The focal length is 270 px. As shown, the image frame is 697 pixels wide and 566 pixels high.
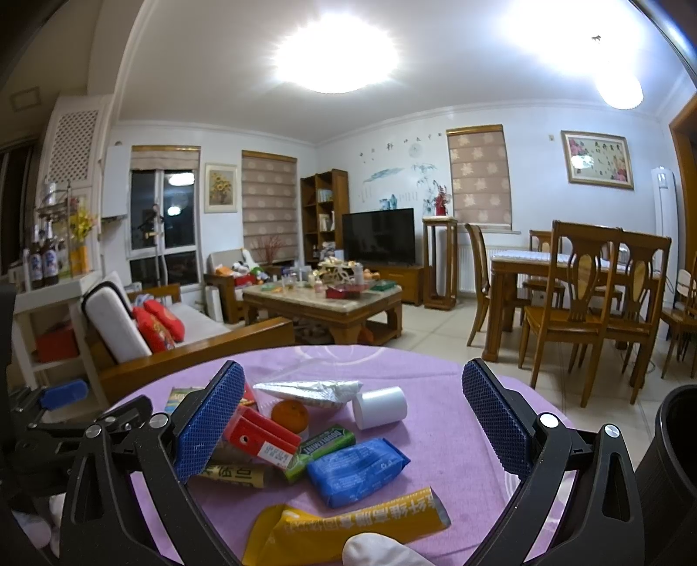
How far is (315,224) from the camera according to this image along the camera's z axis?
465.3 centimetres

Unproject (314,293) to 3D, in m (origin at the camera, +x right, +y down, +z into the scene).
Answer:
(-0.298, 0.013, 2.267)

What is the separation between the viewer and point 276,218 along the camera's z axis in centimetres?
429.2

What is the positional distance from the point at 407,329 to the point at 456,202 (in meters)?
1.962

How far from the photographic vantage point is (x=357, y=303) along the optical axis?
1.940 metres

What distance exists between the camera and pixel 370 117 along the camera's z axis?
3.557 m

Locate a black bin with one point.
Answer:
[671,470]

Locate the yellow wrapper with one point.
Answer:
(349, 523)

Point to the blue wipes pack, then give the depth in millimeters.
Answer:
(357, 470), 187 millimeters

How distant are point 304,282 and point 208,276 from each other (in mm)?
1623

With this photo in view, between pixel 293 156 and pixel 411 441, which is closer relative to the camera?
pixel 411 441

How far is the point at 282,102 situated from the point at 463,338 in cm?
359.5

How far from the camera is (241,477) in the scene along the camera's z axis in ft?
0.566

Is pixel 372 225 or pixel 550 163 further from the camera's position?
pixel 372 225

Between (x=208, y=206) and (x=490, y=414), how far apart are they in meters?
4.085

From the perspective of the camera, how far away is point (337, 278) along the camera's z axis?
2.377 metres

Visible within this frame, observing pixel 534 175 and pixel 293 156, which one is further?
pixel 293 156

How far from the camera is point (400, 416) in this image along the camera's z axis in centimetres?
26.2

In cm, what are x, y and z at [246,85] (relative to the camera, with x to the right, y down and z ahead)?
(-121.3, -241.7, 229.3)

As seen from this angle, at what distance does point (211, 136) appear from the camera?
123.37 inches
